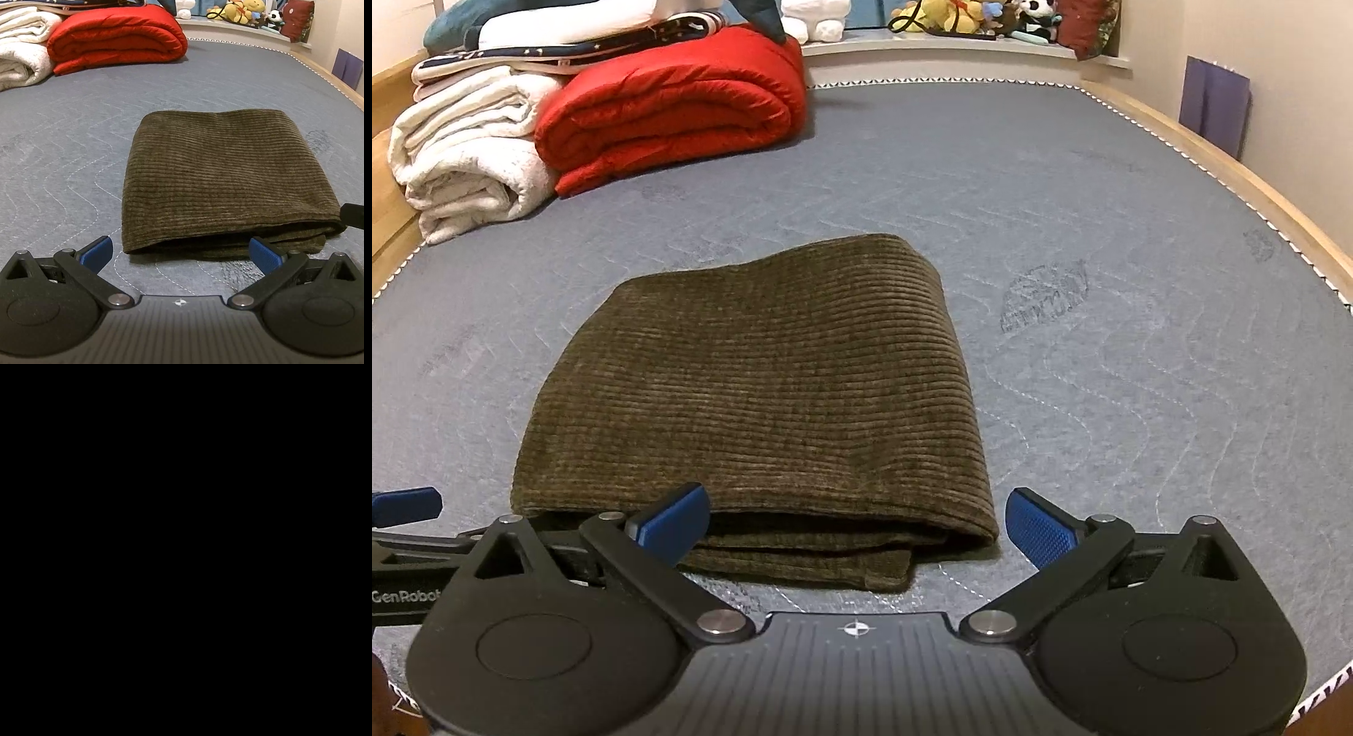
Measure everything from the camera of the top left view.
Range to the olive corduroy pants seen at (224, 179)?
26.6 cm.
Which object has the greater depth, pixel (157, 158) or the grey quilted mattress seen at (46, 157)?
The grey quilted mattress seen at (46, 157).
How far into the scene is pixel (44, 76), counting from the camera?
67.5 cm.
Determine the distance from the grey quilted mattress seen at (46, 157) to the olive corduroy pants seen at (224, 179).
35.0 cm.
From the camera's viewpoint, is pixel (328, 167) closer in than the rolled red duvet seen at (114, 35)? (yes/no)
Yes.
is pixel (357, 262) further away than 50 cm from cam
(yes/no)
No.
